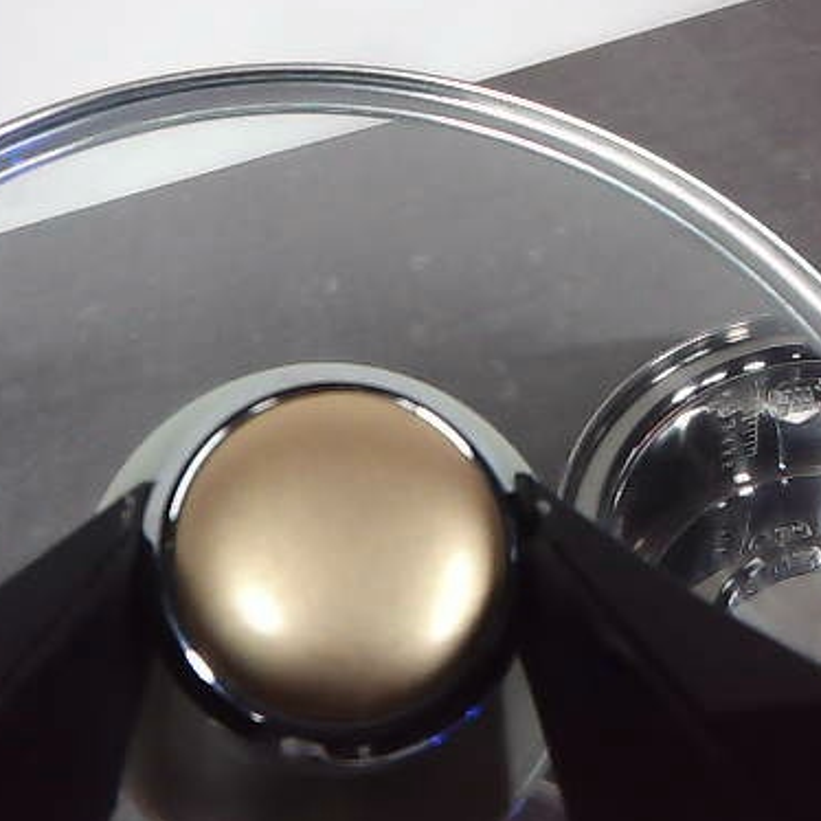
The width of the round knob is 3.6 cm.
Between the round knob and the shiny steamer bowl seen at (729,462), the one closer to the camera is the round knob.
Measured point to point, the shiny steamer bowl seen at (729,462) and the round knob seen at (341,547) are 34.0 cm apart.
